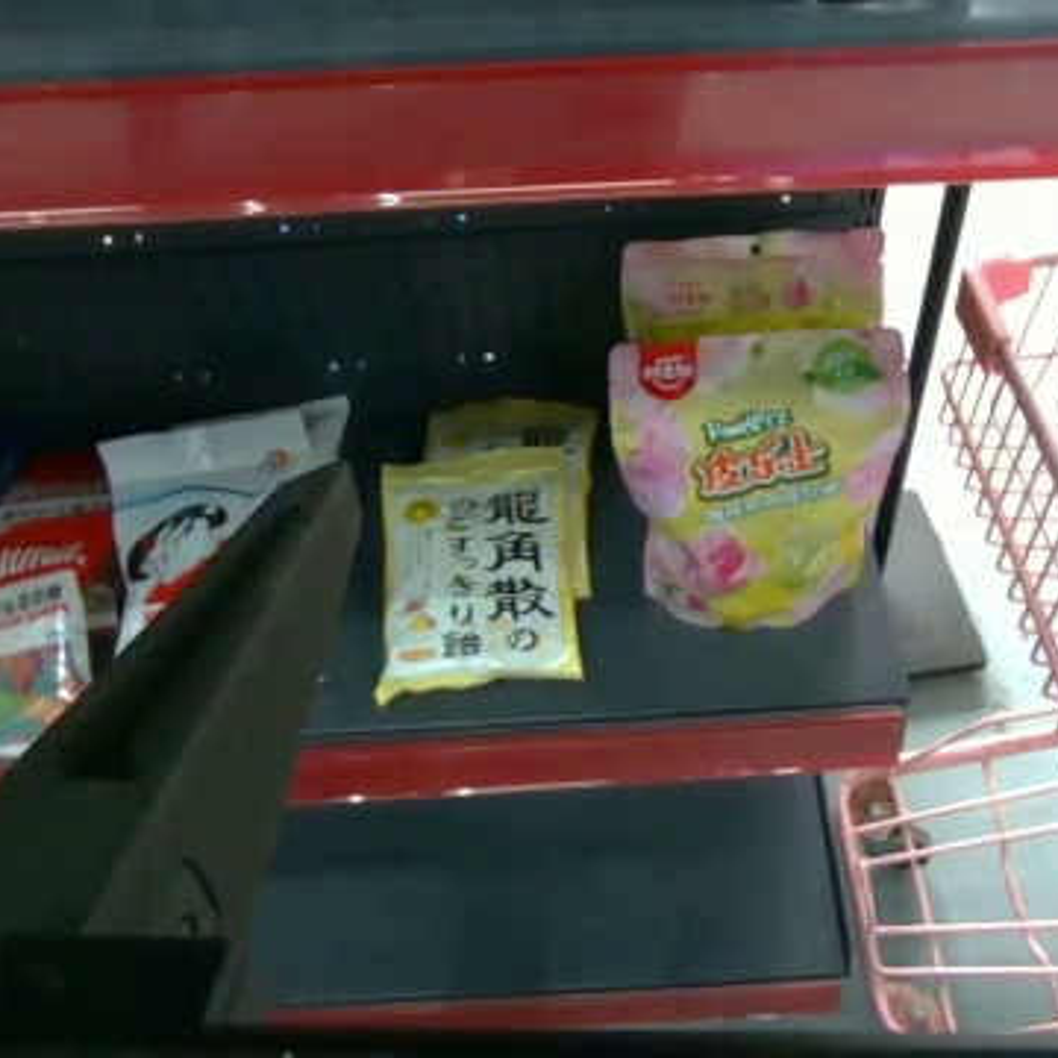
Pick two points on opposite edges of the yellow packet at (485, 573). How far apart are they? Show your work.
Real size ≈ 11.9 cm
Opposite edges: (385, 582), (564, 567)
Size in the image = sqrt((564 - 385)^2 + (582 - 567)^2) = 180 px
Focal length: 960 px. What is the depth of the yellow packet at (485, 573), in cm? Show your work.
Depth = focal length * real size / size in the image = 960 * 11.9 / 180 = 63.5 cm
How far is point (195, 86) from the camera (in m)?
0.269
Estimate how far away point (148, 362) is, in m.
0.736
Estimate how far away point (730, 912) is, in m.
0.934
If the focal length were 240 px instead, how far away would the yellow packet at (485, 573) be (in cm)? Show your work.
Depth = focal length * real size / size in the image = 240 * 11.9 / 180 = 15.9 cm
